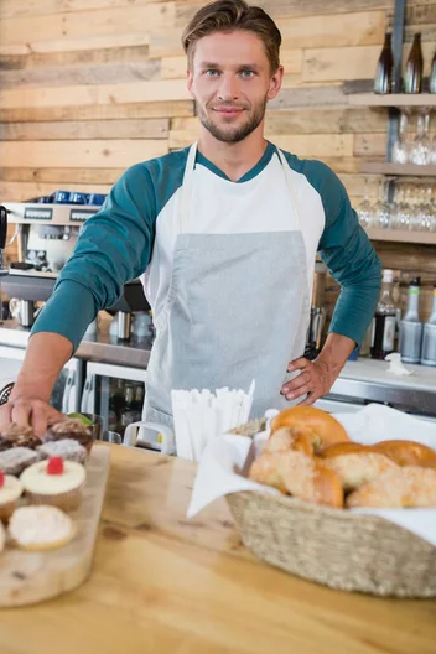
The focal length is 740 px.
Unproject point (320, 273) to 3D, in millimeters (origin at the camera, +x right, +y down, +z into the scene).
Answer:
(432, -228, 3157)

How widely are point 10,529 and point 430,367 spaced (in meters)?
2.39

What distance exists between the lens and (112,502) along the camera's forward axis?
3.69ft

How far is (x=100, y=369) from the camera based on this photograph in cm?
314

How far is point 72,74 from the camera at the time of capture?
399 centimetres

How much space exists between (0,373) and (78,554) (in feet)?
8.83

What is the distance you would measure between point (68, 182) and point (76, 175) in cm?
6

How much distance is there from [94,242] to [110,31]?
2.68 meters

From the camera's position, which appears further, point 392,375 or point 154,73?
point 154,73

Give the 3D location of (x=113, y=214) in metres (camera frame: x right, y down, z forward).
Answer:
(-0.24, -0.26, 1.69)

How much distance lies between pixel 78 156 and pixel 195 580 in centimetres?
340

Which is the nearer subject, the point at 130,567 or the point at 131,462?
the point at 130,567

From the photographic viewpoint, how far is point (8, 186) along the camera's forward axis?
13.9 ft

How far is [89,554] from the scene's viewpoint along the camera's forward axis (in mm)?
906

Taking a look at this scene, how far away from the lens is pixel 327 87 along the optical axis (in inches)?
132

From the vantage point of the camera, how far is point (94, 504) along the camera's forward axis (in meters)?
1.05

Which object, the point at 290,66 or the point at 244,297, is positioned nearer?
the point at 244,297

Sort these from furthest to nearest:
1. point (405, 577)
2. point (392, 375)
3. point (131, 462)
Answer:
point (392, 375) → point (131, 462) → point (405, 577)

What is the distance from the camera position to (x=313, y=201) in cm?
195

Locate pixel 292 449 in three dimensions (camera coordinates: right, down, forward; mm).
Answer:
(96, 156, 953)

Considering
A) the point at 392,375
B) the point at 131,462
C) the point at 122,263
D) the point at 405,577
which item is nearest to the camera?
the point at 405,577

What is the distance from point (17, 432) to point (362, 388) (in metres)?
1.83

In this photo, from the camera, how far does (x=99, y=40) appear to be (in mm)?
3894
